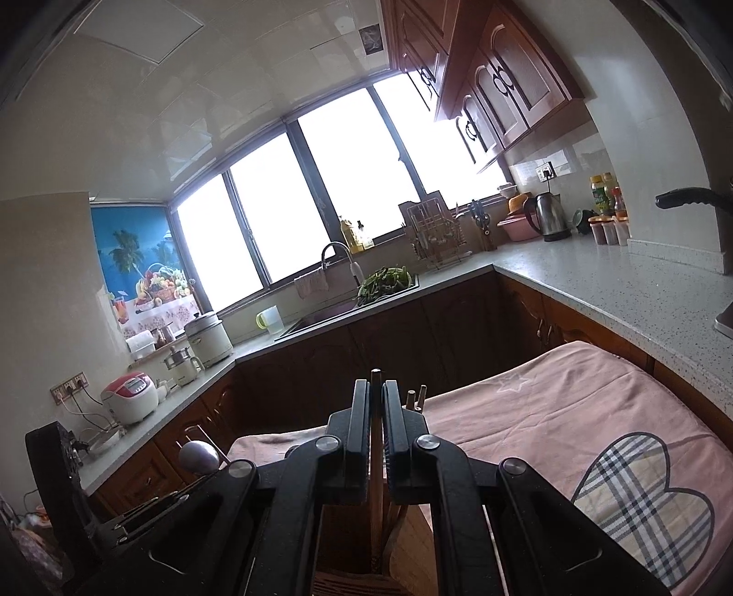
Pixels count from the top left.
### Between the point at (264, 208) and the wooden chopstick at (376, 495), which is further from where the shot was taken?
the point at (264, 208)

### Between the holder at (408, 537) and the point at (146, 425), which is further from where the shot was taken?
the point at (146, 425)

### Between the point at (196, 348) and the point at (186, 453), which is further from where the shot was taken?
the point at (196, 348)

